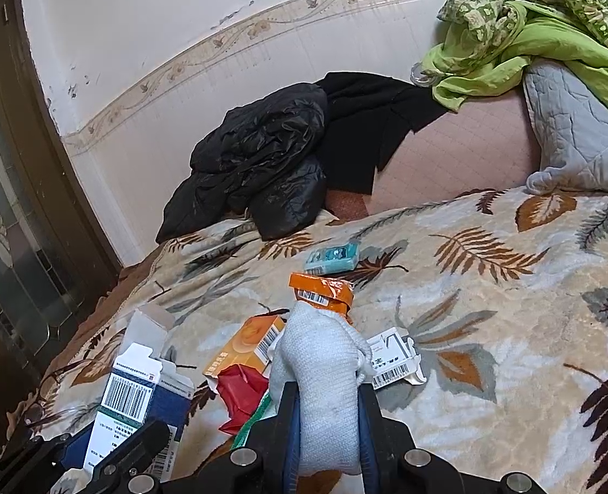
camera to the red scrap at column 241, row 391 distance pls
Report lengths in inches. Maybe 10.3 in.
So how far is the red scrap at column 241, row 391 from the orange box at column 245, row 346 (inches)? Somewhere around 3.3 in.
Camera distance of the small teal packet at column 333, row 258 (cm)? Looks like 48.8 cm.
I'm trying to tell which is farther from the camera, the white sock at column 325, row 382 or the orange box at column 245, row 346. the orange box
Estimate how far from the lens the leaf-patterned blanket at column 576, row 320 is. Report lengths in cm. Roughly 22.8 cm from the viewpoint.
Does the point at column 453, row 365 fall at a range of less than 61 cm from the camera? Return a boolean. True
